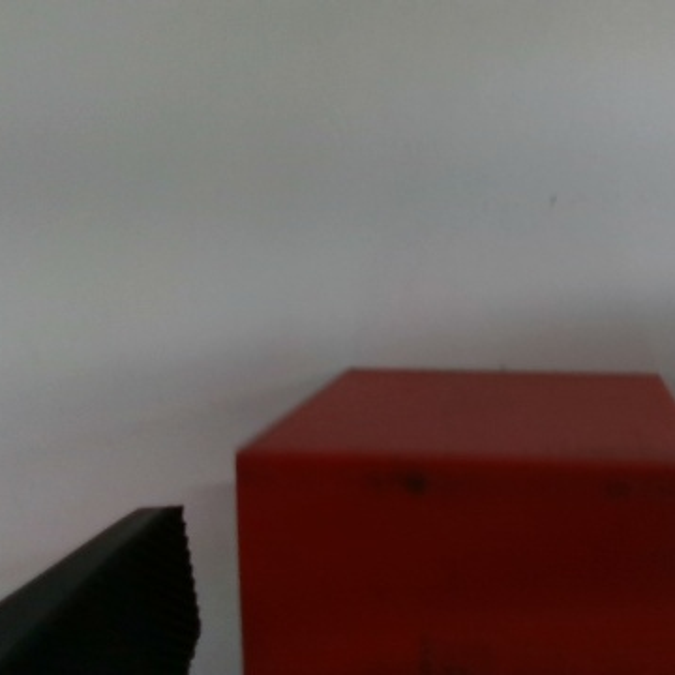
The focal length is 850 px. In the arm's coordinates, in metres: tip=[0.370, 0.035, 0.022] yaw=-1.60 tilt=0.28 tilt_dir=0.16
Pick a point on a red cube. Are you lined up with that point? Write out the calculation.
Red cube: pixel (477, 516)
Spot straight below the gripper: (506, 570)
Error right in the image: about -0.003 m
Error up in the image: about 0.014 m
Image right, in the arm's axes = (cos(yaw), sin(yaw)) = (cos(-1.60), sin(-1.60)) = (-0.029, -1.000)
Image up, in the arm's axes = (-sin(yaw), cos(yaw)) = (1.000, -0.029)
Move = error right * image right + error up * image up = -0.003 * (-0.029, -1.000) + 0.014 * (1.000, -0.029) = (0.014, 0.003) m
Target = tip + move = (0.370, 0.035) + (0.014, 0.003) = (0.384, 0.038) m
Length of the move = sqrt(0.014^2 + 0.003^2) = 0.014 m
Lined up (within 0.02 m)? 0.014 < 0.02, so yes
